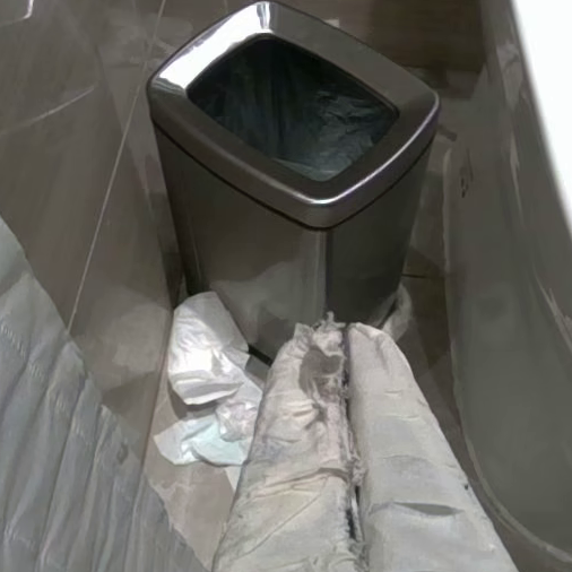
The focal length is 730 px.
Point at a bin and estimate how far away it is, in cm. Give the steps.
Position in the image: (293, 120)
Edge pixels: (169, 199), (431, 143)
Apparent size = √((431 − 169)² + (199 − 143)²) = 268 px
Actual size ≈ 25.0 cm
Distance from the camera = focal length × actual size / apparent size = 730 × 25.0 / 268 = 68.1 cm
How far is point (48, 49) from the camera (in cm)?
46.7
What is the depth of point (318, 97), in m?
0.69
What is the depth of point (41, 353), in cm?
25.9
